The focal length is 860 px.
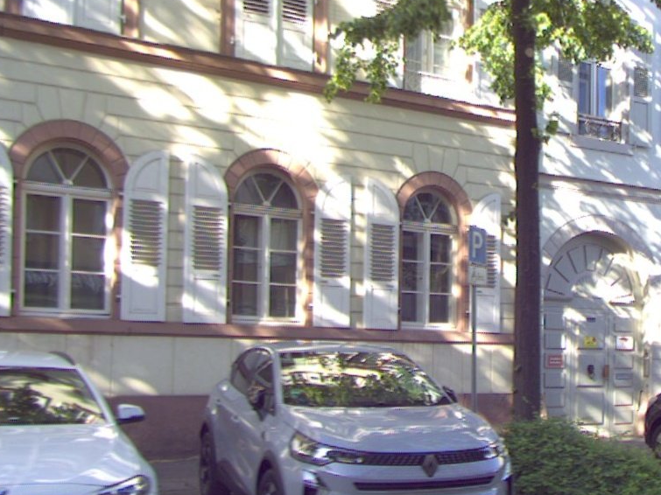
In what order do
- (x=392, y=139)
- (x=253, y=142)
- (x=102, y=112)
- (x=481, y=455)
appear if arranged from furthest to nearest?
(x=392, y=139) → (x=253, y=142) → (x=102, y=112) → (x=481, y=455)

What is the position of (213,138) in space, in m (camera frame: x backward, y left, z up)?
(-12.33, 1.57, 1.41)

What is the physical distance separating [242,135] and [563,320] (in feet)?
20.8

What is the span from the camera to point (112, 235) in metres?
11.7

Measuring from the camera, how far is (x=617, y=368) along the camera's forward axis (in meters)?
15.0

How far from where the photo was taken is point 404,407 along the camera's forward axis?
6.14 meters

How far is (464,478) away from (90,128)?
7.70m

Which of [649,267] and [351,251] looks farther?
[649,267]

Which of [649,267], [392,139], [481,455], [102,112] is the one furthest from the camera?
[649,267]

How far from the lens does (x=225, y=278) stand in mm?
12296

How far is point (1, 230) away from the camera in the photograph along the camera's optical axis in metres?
11.1

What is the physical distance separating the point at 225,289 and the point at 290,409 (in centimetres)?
624

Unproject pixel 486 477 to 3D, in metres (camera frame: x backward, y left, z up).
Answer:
(-5.90, -1.10, -1.56)

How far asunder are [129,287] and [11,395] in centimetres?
423

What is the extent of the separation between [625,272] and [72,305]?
9507 mm

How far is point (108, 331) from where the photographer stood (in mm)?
11526

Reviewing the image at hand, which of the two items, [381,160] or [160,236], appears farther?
[381,160]

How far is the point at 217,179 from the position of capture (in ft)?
40.1

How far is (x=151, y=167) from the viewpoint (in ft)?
38.9

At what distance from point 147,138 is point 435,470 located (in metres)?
7.51

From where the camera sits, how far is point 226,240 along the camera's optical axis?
40.4 ft

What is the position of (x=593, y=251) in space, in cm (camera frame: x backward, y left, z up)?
(-1512, -472, -5)

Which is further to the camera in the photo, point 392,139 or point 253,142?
point 392,139
